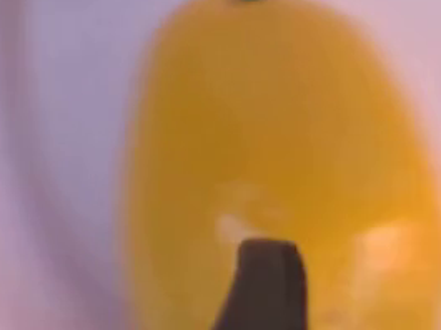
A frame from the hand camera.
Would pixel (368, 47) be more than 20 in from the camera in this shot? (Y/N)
N.
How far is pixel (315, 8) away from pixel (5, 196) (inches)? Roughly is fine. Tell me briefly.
Approximately 3 in.
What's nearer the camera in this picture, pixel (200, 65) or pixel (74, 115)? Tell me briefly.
It looks like pixel (200, 65) is nearer.
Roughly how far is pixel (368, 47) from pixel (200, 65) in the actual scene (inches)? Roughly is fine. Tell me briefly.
Around 2 in, point to point.
